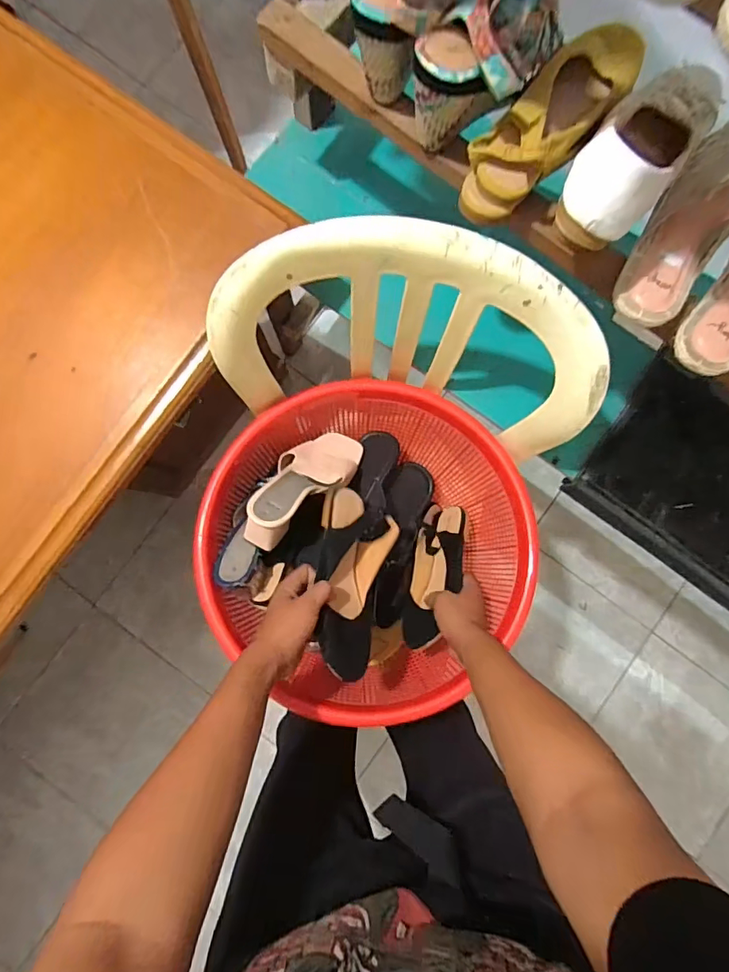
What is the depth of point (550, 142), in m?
0.44
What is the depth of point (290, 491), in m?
0.69
